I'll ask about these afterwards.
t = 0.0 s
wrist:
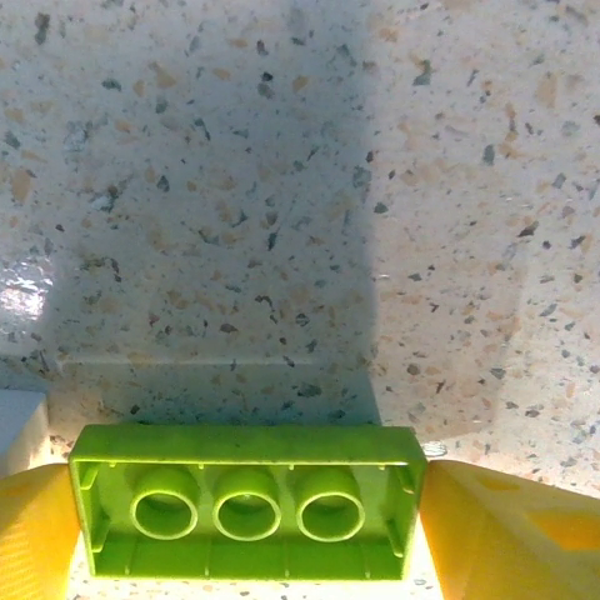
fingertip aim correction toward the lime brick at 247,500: 0 millimetres left, 6 millimetres down
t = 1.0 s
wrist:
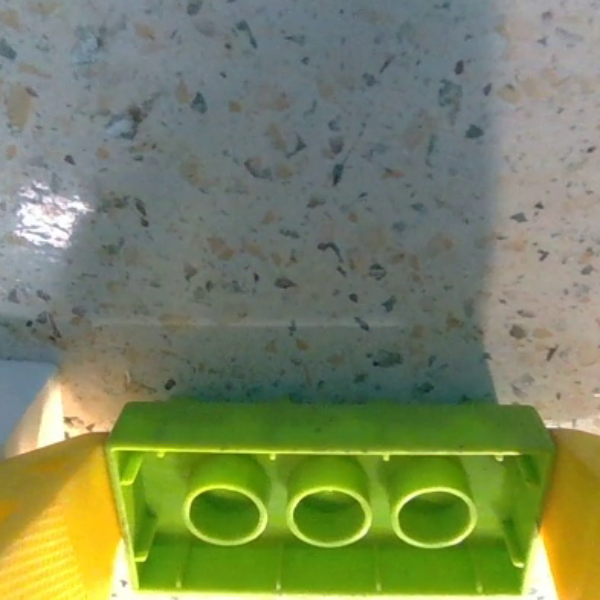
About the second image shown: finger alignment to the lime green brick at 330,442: 0 millimetres right, 8 millimetres up
